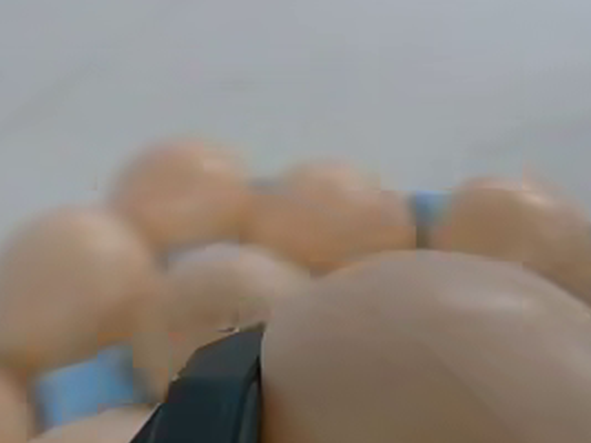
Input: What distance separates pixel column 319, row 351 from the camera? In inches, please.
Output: 3.1 inches.
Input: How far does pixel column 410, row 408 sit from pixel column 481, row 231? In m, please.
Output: 0.135 metres.
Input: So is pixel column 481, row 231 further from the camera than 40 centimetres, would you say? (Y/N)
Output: N.
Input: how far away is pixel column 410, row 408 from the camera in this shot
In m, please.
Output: 0.071 metres.
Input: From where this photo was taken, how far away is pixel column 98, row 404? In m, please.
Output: 0.171 metres.
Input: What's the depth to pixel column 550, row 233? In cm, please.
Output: 19.7 centimetres.
